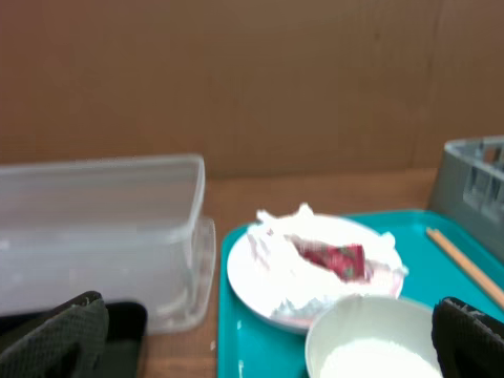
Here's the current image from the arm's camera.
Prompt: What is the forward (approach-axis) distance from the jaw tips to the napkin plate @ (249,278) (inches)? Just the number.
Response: 8.3

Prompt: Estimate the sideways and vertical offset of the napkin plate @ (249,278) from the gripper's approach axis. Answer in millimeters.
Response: 25 to the left, 170 down

